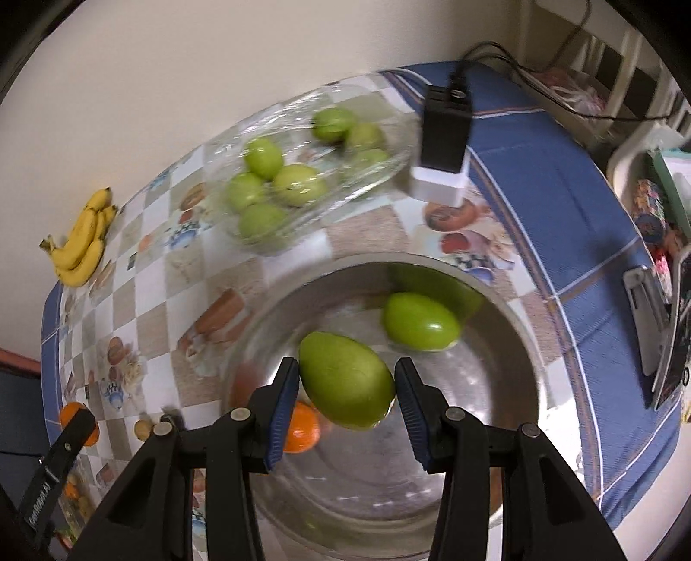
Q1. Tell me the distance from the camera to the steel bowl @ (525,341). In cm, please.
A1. 15

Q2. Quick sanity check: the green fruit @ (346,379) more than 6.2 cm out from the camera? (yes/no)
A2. Yes

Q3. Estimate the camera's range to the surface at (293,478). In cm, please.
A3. 18

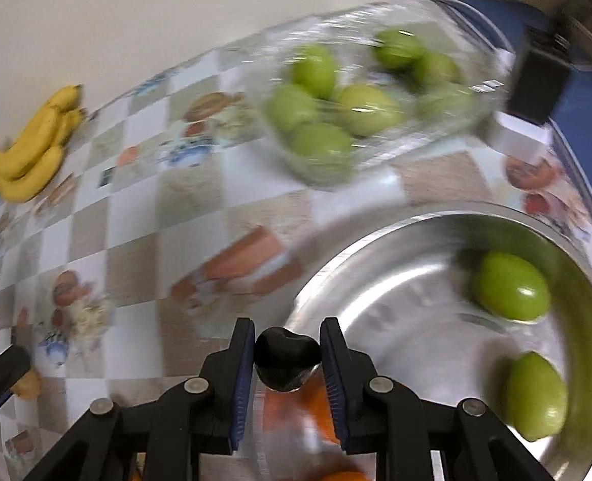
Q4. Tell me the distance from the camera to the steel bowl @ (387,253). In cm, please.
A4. 18

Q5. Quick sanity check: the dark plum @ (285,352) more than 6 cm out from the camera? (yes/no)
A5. Yes

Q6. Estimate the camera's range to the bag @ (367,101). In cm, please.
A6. 20

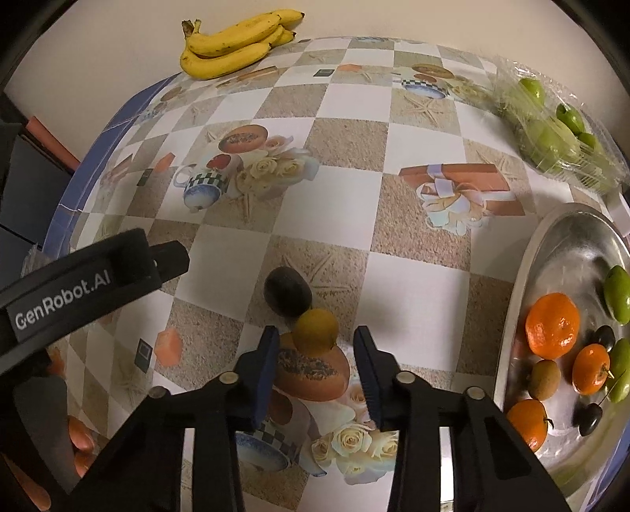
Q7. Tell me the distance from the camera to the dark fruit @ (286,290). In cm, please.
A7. 13

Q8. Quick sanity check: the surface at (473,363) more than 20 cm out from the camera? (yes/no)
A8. No

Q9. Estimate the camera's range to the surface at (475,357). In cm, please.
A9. 11

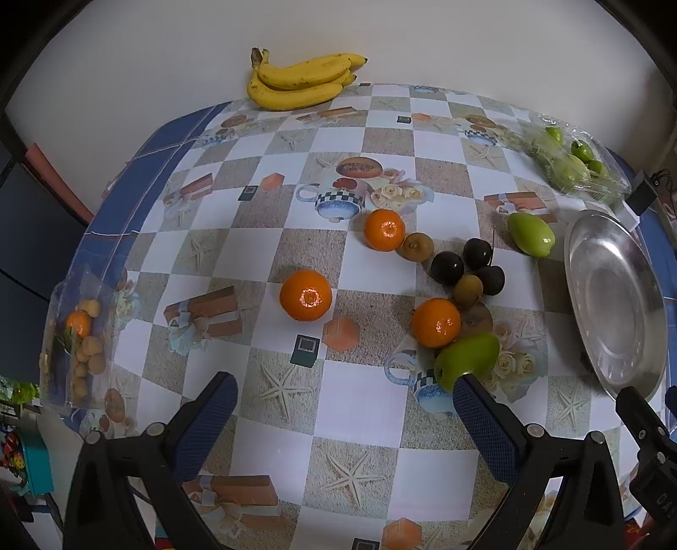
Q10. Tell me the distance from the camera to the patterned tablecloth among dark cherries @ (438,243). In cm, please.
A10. 23

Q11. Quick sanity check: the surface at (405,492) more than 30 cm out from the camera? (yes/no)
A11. No

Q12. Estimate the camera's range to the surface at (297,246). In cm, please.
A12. 25

